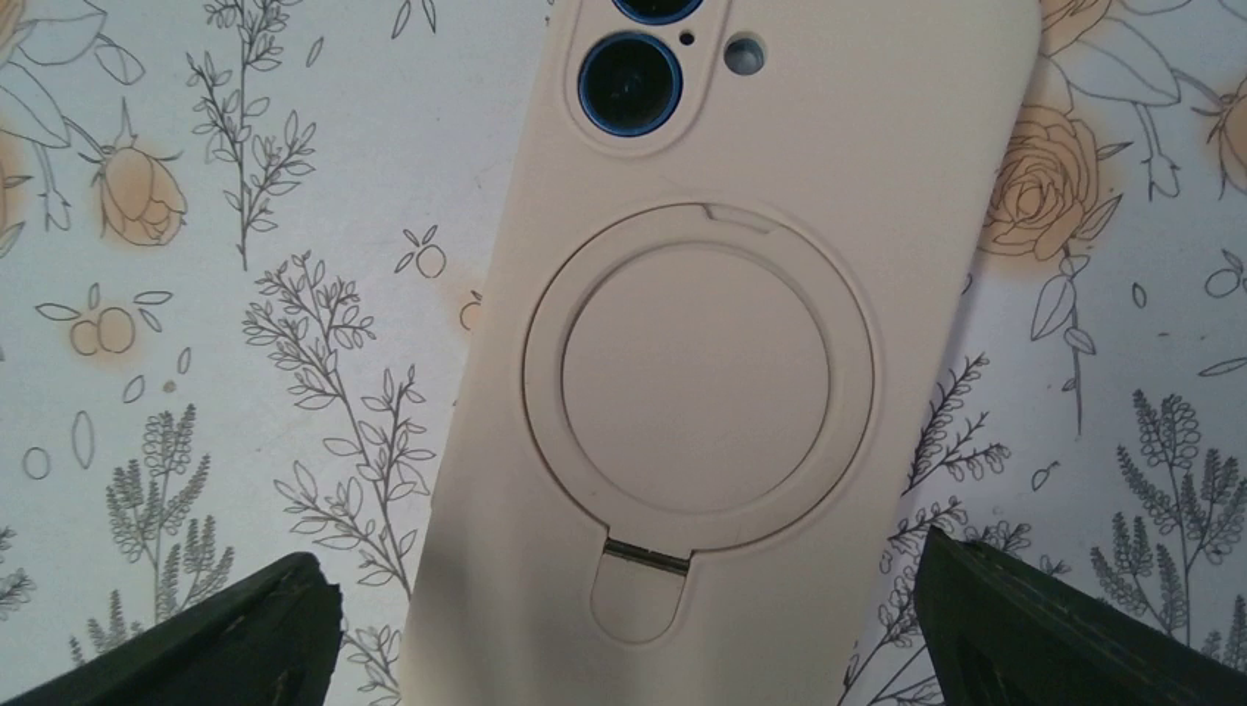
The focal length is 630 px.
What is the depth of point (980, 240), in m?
0.11
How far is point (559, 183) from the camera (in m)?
0.11
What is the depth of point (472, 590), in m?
0.12
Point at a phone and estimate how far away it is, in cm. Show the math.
Position in the image: (763, 140)
Opposite edges: (485, 293), (925, 401)
Size in the image = sqrt((925 - 485)^2 + (401 - 293)^2) = 453 px
Actual size: about 8.2 cm
Depth = focal length * actual size / size in the image = 630 * 8.2 / 453 = 11.4 cm
